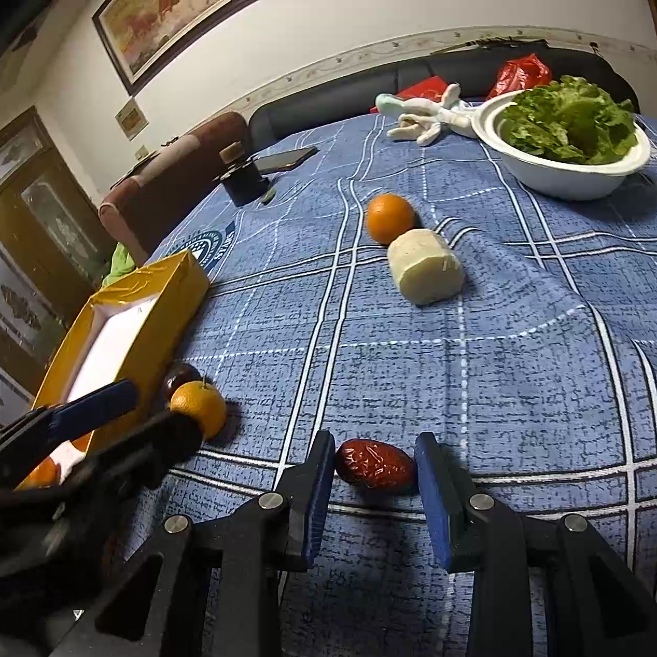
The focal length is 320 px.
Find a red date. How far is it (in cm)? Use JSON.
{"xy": [375, 465], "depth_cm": 11.0}
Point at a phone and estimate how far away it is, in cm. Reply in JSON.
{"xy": [286, 159], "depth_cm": 44.7}
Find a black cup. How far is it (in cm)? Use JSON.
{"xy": [244, 181], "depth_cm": 37.3}
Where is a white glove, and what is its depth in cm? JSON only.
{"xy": [422, 117], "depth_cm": 33.1}
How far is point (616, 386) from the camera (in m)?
0.099
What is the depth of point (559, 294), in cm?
12.4
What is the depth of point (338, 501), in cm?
12.4
